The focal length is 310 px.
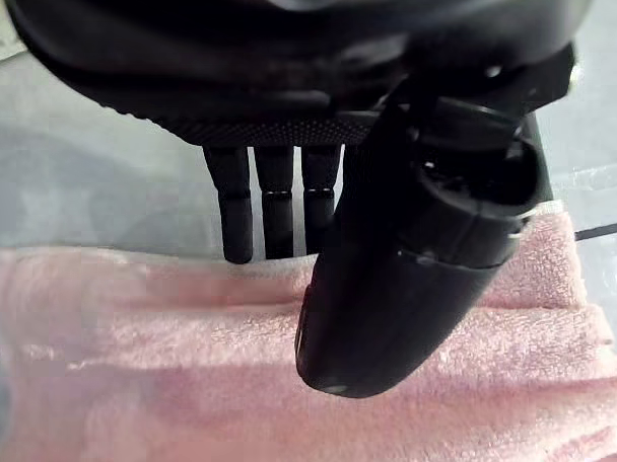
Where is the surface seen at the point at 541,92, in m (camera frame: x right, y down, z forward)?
(0.037, -0.022, 0.048)

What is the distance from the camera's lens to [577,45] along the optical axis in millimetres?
187

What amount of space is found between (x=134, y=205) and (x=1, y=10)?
140 mm

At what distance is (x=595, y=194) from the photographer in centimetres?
17.9

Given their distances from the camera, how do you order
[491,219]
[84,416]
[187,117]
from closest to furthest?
1. [491,219]
2. [187,117]
3. [84,416]

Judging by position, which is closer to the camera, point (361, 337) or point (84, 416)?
point (361, 337)

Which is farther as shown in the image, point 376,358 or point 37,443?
point 37,443

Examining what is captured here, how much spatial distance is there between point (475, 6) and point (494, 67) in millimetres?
10

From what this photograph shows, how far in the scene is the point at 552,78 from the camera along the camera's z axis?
4.7 centimetres

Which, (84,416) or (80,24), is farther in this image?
(84,416)

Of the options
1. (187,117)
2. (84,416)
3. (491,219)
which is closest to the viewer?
(491,219)

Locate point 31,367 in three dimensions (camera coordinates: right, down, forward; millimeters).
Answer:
(-147, 73, 165)

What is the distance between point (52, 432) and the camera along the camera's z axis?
15.8cm

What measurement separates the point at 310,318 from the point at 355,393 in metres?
0.023

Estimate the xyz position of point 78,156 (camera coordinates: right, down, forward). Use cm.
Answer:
(-15.7, -5.1, 21.8)

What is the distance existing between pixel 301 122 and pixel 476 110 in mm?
33

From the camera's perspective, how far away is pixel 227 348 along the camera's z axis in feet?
0.427

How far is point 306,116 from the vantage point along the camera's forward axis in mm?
62

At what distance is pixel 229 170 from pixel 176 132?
5.6 centimetres

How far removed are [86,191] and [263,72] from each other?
0.720 feet

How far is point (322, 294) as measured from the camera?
2.61 inches

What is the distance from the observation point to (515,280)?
0.117 meters

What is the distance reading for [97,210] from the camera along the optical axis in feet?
0.701
